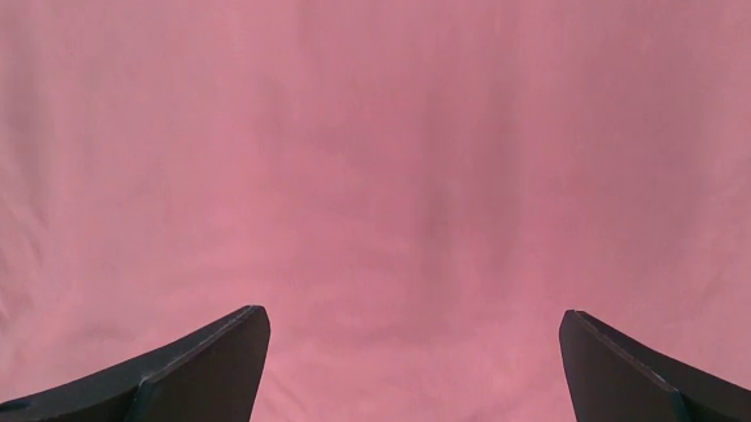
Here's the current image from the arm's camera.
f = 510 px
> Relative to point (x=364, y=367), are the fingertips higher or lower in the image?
higher
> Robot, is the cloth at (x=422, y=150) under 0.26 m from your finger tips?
yes
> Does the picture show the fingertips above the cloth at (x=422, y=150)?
no
